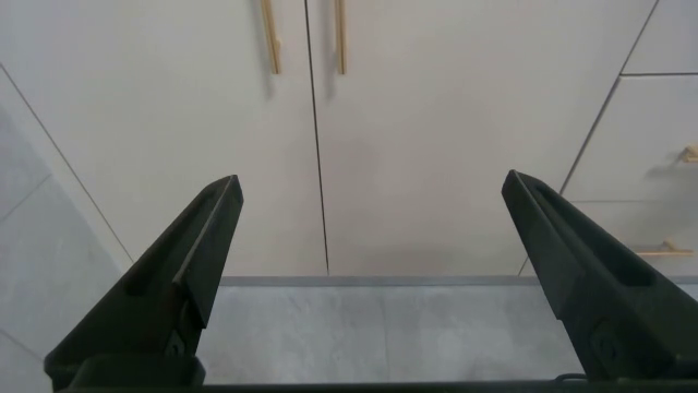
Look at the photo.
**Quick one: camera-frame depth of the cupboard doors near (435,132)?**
46.3 centimeters

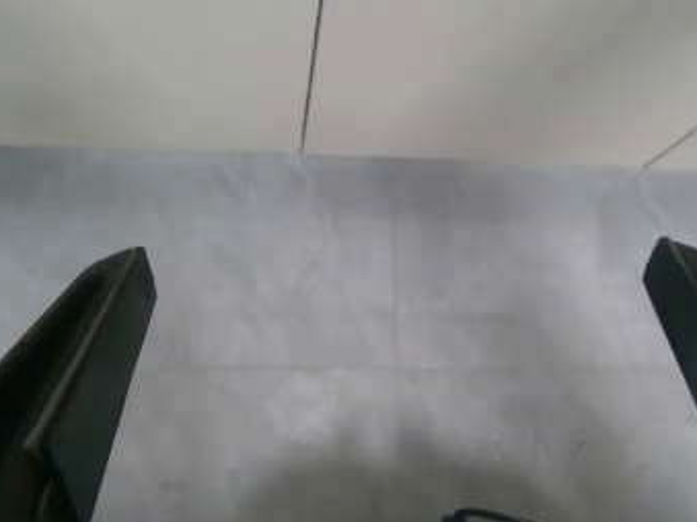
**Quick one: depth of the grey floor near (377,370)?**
76.2 centimeters

